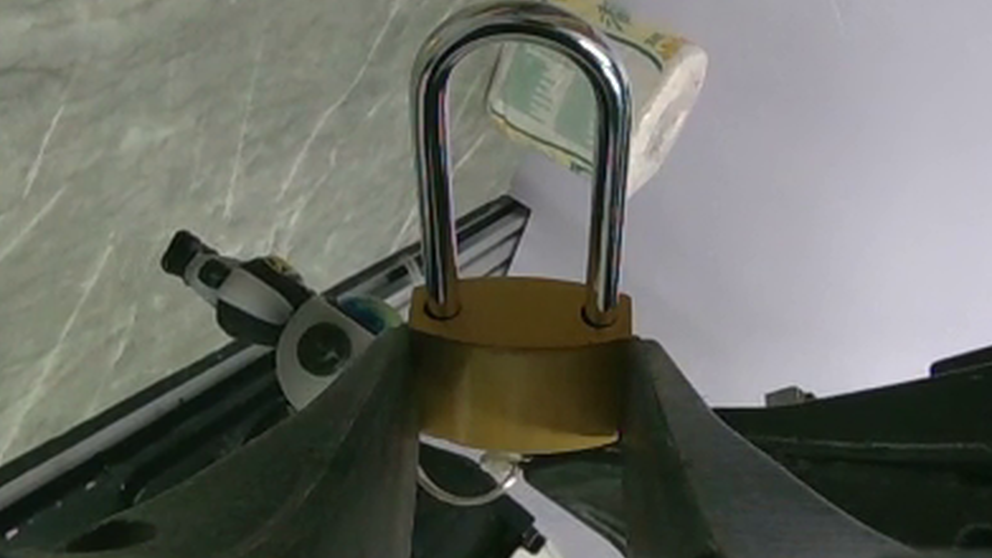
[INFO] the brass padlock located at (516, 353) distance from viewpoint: 13cm
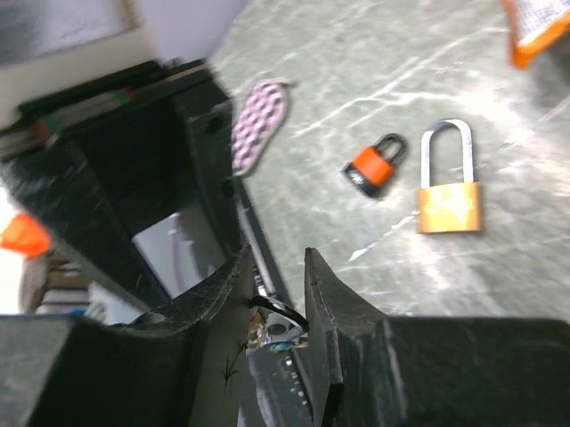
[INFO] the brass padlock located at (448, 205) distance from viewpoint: 33cm
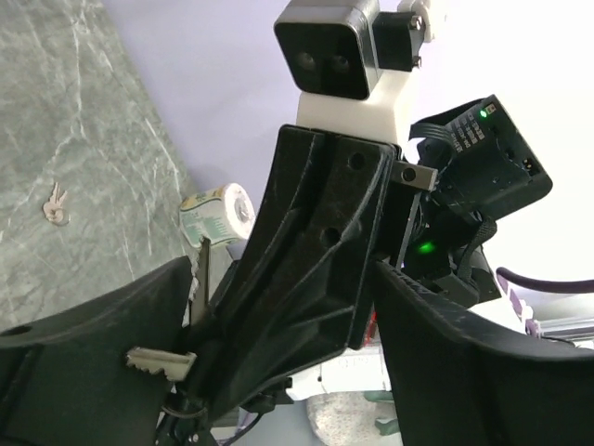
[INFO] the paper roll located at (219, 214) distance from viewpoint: 58cm
